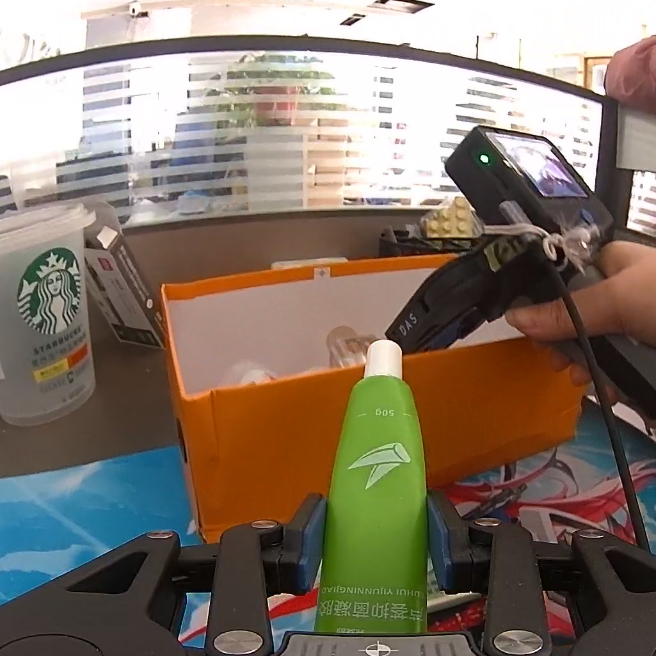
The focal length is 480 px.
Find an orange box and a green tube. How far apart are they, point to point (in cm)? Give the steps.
Orange box: at (259, 446), depth ~ 23.3 cm
Green tube: at (373, 584), depth ~ 11.0 cm
Offset in the image plane ~ 6.2 cm
Depth offset = 23.3 - 11.0 = 12.3 cm
Total distance = sqrt(offset in the image plane**2 + depth offset**2) = sqrt(6.2**2 + 12.3**2) = 13.8 cm
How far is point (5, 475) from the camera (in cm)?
28.3
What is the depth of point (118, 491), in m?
0.286
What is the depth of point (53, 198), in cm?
41.3
